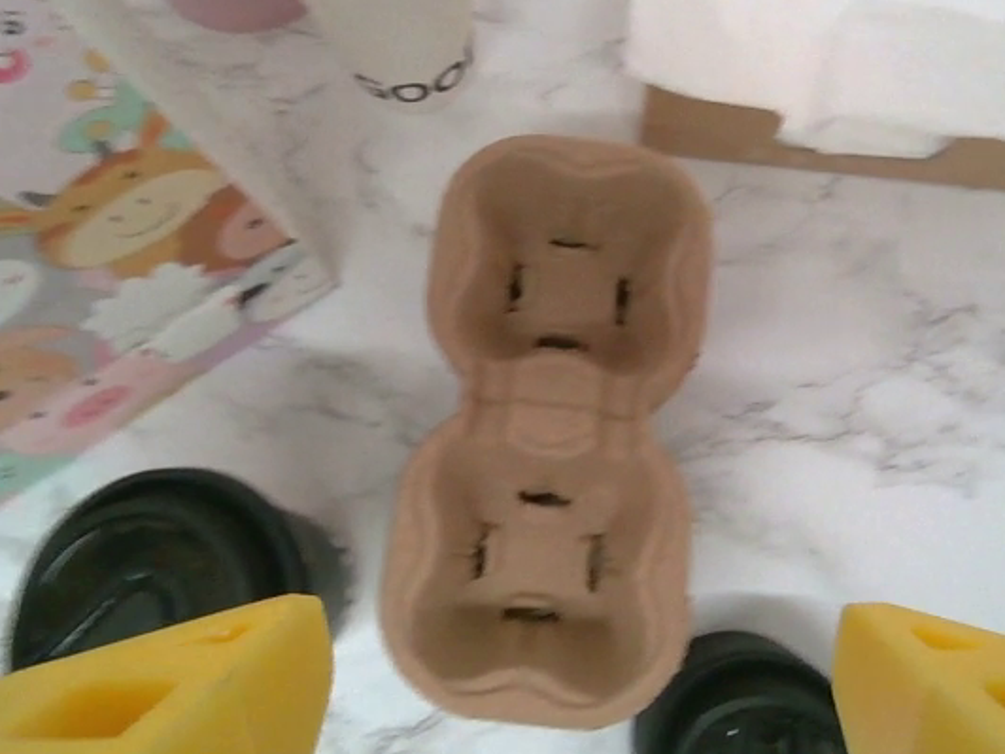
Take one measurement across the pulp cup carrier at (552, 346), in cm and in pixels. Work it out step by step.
Actual size ≈ 21.3 cm
Edge pixels: (525, 722), (567, 138)
Size in the image = √((567 − 525)² + (722 − 138)²) = 586 px
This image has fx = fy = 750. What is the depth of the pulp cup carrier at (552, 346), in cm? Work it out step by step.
Depth = focal length × actual size ÷ size in the image = 750 × 21.3 ÷ 586 = 27.3 cm
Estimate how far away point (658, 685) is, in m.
0.251
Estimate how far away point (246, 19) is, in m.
0.391
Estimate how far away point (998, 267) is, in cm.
37.0
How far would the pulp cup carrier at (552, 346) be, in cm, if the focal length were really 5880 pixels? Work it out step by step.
Depth = focal length × actual size ÷ size in the image = 5880 × 21.3 ÷ 586 = 213.7 cm
